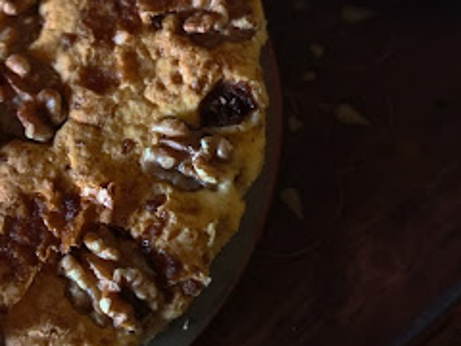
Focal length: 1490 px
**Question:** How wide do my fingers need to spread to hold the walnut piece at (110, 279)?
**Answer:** 29 mm

